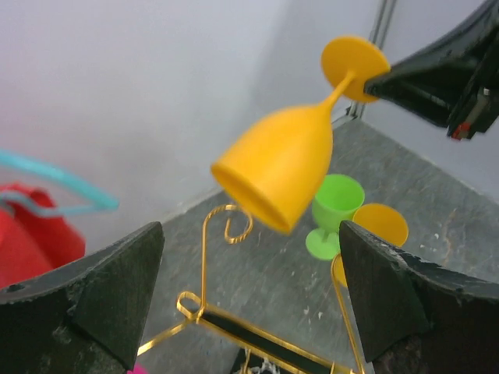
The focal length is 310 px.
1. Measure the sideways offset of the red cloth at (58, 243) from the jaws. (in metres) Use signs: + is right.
-0.182
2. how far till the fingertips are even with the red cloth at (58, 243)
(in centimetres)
6.1
